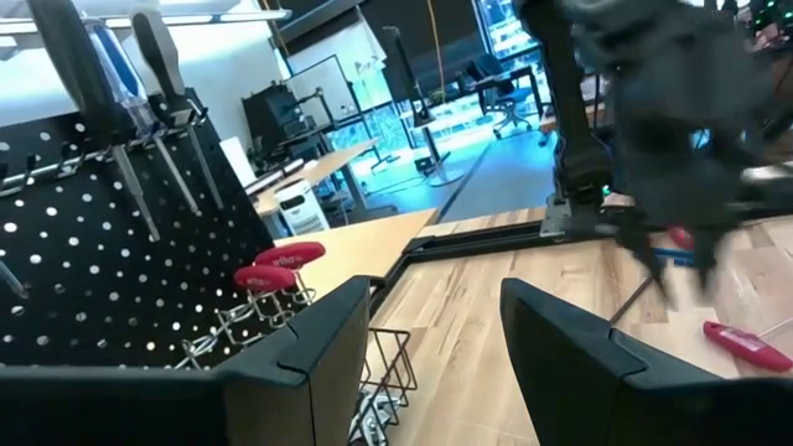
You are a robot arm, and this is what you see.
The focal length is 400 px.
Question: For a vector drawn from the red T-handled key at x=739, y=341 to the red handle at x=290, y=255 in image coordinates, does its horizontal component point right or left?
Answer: Left

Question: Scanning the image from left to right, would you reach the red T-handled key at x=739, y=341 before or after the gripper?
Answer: After

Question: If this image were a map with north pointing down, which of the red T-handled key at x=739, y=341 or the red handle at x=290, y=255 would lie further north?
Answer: The red T-handled key

